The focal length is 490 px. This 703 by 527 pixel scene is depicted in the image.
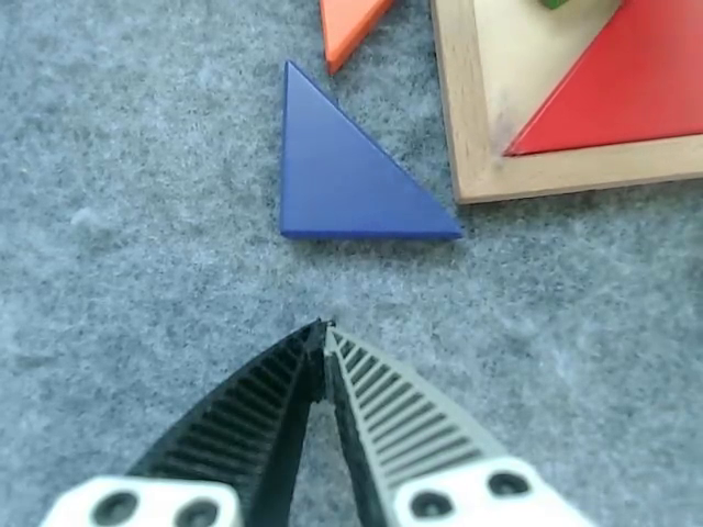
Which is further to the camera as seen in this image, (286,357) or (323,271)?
(323,271)

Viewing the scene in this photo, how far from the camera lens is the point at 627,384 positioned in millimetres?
130

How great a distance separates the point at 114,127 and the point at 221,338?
0.219 feet

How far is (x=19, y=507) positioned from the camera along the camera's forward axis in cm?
13.3

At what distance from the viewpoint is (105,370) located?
0.443 feet

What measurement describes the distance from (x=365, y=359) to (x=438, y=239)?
43 mm

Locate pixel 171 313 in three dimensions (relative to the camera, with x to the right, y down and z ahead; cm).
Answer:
(-4.9, 1.4, 13.6)

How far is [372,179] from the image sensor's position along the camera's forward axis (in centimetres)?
12.8

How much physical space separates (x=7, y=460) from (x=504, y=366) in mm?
137

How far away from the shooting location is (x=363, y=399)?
9.7 cm

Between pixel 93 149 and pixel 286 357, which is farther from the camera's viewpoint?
pixel 93 149

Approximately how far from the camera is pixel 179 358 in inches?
5.30

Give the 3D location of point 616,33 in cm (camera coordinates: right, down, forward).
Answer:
(6.8, -5.9, 12.7)

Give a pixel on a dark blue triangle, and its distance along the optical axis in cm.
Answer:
(342, 181), 12.8 cm

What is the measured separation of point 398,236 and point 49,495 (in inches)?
4.58

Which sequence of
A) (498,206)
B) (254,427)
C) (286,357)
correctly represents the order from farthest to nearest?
(498,206) → (286,357) → (254,427)

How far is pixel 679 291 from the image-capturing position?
13.1 centimetres

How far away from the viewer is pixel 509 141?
0.430 feet
